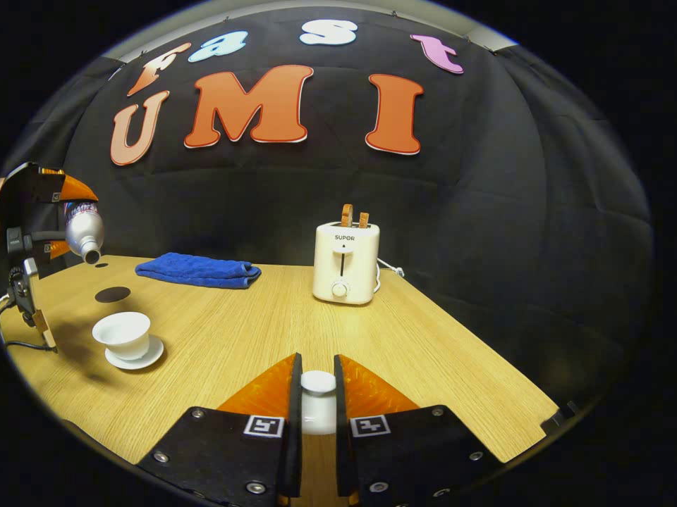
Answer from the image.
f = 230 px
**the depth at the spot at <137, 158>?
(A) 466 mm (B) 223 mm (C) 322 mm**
(A) 466 mm

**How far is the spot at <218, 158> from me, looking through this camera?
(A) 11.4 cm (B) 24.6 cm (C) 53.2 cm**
(C) 53.2 cm

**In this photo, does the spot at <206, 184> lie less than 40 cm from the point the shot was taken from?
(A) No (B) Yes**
(A) No

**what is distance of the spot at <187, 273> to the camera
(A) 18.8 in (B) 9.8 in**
(A) 18.8 in

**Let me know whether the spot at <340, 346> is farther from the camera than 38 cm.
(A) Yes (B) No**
(B) No

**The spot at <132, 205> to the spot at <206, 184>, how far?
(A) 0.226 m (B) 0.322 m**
(B) 0.322 m

